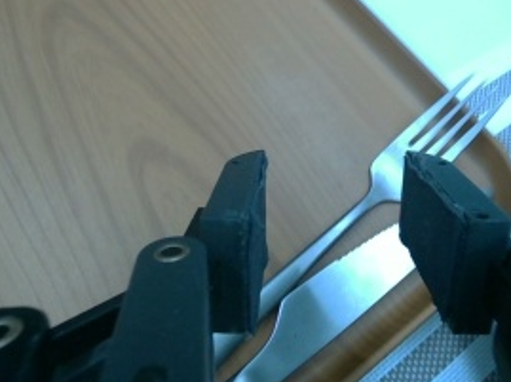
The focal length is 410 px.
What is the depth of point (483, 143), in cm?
17.8
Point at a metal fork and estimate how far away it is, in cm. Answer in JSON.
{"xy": [418, 139], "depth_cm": 18.0}
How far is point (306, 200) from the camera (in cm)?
16.5
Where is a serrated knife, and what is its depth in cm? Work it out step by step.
Position in the image: (331, 299)
Opposite edges: (299, 288), (337, 333)
Size in the image = sqrt((337 - 299)^2 + (333 - 288)^2) = 59 px
True size ≈ 2.0 cm
Distance from the camera = focal length * true size / size in the image = 410 * 2.0 / 59 = 13.9 cm
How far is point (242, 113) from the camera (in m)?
0.18
